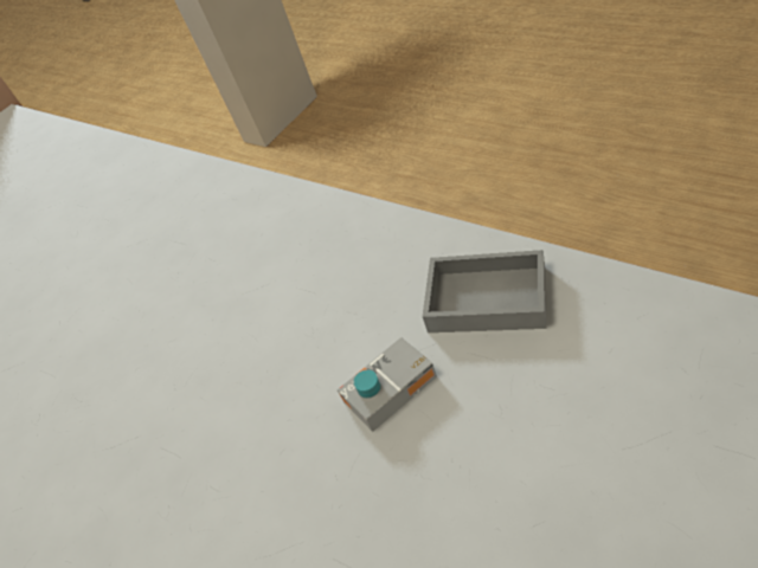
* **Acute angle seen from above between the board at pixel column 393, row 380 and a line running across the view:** 39 deg
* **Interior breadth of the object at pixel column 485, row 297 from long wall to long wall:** 0.05 m
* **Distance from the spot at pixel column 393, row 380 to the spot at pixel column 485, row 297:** 0.10 m
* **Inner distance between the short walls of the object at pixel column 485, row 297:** 0.08 m
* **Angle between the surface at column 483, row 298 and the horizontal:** 0 deg
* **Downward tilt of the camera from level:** 46 deg
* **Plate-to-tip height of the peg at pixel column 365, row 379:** 0.01 m
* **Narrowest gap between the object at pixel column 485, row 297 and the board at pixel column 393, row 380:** 0.02 m
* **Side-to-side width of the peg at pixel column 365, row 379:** 0.02 m
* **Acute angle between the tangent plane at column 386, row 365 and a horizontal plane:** 0 deg
